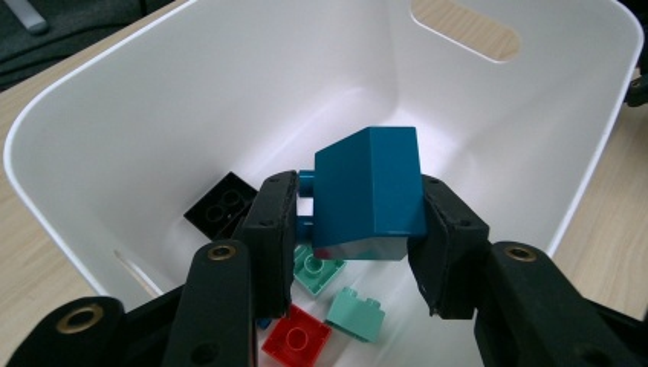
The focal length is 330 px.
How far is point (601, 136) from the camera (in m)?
0.128
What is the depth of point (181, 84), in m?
0.183
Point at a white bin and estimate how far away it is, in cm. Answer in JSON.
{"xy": [248, 80], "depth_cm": 22.5}
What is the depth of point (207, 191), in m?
0.255
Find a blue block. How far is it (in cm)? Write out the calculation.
Location: (366, 181)
Edges: (314, 199), (422, 190)
Size in pixels = sqrt((422 - 314)**2 + (199 - 190)**2) = 108 px
Actual size ~ 3.3 cm
Distance = focal length * actual size / size in pixels = 330 * 3.3 / 108 = 10.1 cm
